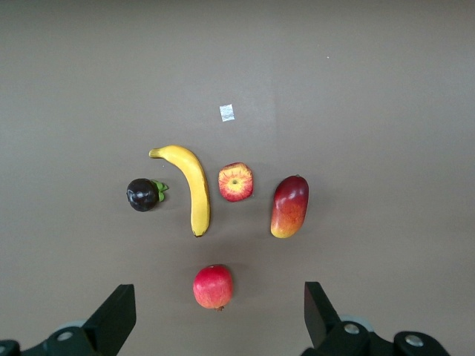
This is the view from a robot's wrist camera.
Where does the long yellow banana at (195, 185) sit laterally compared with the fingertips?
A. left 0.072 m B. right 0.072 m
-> A. left 0.072 m
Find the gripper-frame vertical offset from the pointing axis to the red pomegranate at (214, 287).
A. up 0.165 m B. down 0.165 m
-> B. down 0.165 m
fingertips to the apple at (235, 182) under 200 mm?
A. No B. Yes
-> A. No
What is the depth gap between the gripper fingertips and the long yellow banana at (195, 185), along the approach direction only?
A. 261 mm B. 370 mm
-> B. 370 mm
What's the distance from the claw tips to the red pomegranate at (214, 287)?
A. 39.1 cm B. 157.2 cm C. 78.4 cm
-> A. 39.1 cm
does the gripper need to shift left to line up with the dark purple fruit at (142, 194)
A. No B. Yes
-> B. Yes
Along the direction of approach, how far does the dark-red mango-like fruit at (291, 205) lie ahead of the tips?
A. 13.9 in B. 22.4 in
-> A. 13.9 in
